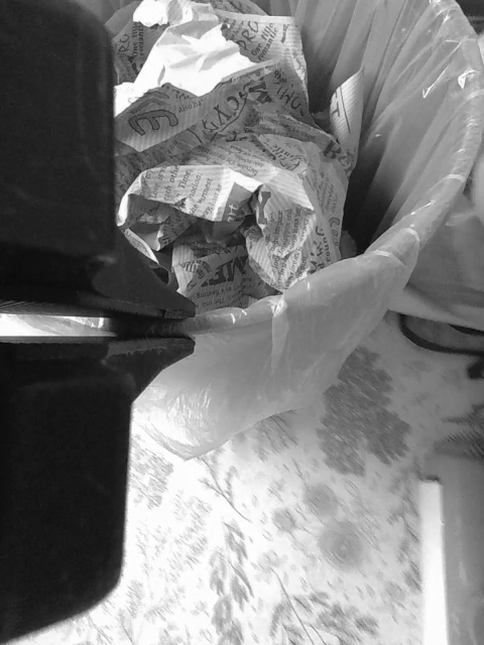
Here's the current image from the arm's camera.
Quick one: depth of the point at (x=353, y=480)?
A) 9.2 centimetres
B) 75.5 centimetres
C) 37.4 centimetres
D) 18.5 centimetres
C) 37.4 centimetres
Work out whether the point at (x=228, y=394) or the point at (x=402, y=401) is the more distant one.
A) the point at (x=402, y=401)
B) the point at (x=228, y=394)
A) the point at (x=402, y=401)
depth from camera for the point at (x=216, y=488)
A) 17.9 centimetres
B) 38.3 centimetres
B) 38.3 centimetres
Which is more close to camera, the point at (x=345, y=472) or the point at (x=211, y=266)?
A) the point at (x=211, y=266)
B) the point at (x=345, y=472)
A) the point at (x=211, y=266)
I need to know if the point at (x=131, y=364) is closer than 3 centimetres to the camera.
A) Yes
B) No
B) No
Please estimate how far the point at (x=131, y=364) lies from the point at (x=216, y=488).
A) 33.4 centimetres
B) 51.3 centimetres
A) 33.4 centimetres
